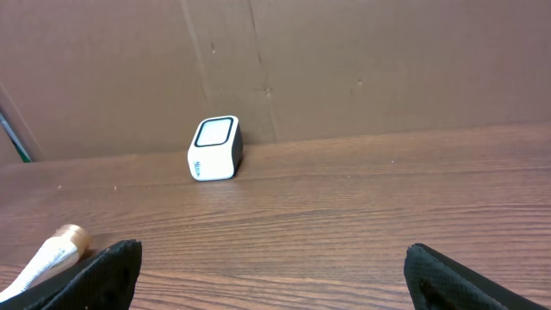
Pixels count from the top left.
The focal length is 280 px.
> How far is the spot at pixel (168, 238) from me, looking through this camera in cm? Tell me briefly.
It's 40.8 cm away.
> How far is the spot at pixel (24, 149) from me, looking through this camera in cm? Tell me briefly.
It's 90.8 cm away.
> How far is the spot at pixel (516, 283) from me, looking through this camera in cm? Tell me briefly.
It's 25.5 cm away.
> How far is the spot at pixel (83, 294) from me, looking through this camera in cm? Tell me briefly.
It's 6.8 cm away.
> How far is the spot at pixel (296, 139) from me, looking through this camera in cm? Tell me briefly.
It's 65.0 cm away.
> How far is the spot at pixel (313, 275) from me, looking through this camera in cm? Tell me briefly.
It's 30.4 cm away.
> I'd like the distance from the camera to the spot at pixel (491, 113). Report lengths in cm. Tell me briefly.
That's 53.3 cm.
